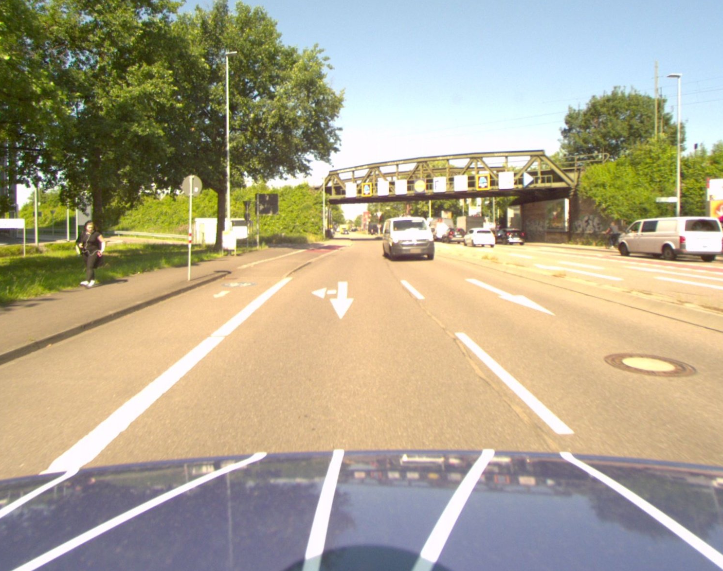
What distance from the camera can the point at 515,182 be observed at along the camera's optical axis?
4104 centimetres

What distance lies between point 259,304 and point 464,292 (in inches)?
190

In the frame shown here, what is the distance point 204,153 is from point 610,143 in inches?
1875

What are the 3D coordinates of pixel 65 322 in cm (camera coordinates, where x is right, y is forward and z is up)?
(-513, 756, -62)

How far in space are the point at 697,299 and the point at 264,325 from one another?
8872 millimetres

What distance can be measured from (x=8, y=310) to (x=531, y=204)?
151 ft

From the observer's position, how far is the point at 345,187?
5137cm

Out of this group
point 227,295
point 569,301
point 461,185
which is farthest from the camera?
point 461,185

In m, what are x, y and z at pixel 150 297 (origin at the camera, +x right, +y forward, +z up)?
(-4.88, 10.10, -0.26)

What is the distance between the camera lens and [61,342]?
20.9ft

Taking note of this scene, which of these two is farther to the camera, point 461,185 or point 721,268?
point 461,185

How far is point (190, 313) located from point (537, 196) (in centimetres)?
4692

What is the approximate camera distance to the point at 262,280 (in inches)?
564

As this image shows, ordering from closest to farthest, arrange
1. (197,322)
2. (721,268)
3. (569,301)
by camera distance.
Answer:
(197,322), (569,301), (721,268)

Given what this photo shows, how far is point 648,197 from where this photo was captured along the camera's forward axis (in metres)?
31.6

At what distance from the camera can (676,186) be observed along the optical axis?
1248 inches

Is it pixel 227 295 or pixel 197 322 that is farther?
pixel 227 295

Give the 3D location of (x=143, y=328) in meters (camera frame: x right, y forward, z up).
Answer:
(-3.75, 7.56, -0.70)

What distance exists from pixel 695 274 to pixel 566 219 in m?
24.3

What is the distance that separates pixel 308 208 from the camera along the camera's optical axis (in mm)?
49049

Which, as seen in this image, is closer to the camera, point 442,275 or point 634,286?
point 634,286

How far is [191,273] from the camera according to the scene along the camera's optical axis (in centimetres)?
1492

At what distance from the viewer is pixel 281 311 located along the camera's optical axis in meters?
8.89
